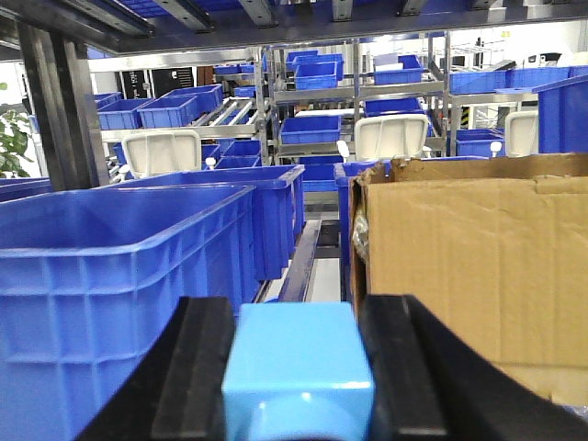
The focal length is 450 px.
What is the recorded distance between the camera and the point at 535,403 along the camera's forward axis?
71mm

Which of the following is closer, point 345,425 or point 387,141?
point 345,425

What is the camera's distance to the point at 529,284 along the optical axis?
377 millimetres

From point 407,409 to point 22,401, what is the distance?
361 millimetres

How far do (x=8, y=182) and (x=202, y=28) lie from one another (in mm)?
605

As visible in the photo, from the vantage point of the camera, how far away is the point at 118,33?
103.5cm

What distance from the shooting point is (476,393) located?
0.074m

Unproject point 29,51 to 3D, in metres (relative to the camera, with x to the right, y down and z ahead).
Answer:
(-0.524, -0.304, 0.902)

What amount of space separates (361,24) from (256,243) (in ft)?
1.933

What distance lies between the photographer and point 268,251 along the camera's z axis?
74.0 cm

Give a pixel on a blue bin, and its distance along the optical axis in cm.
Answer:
(119, 266), 30.8 cm

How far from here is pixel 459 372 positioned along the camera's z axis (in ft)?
0.261

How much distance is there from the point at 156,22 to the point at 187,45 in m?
0.085

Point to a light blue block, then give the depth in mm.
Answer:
(299,367), 88 mm

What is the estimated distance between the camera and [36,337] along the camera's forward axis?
32.2 cm

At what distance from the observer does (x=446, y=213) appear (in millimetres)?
384

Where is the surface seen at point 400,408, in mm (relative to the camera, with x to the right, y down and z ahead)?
(17, 34, 76)

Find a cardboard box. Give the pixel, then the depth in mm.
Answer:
(478, 266), 384 mm

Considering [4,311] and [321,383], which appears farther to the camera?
[4,311]

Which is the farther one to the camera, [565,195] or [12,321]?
[565,195]
